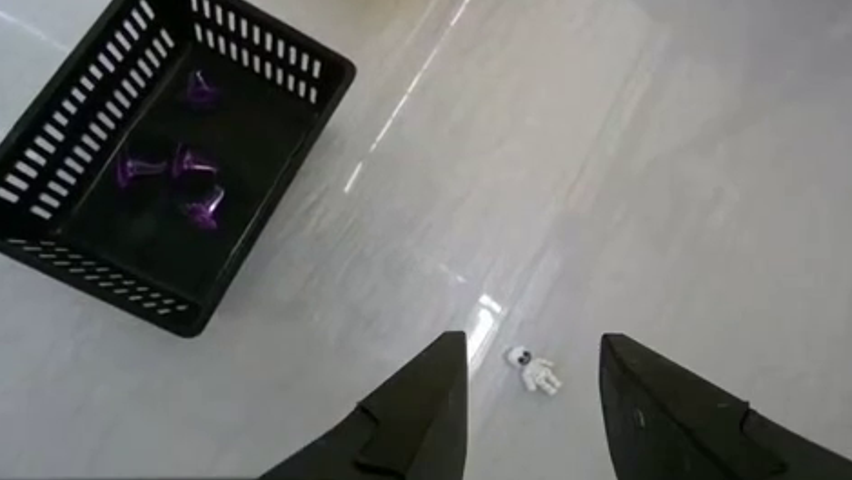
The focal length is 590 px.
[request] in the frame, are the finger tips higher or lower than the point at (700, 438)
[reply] higher
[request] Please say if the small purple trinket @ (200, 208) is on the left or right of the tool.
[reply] left
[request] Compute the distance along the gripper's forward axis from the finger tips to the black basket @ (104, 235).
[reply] 188 mm
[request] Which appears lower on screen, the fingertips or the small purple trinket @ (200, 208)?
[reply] the fingertips
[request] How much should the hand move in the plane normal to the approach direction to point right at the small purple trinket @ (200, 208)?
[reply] 162 mm to the left, 27 mm down
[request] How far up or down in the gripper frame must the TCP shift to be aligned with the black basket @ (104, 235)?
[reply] 36 mm down
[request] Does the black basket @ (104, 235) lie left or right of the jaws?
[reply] left
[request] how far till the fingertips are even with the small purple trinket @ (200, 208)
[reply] 206 mm
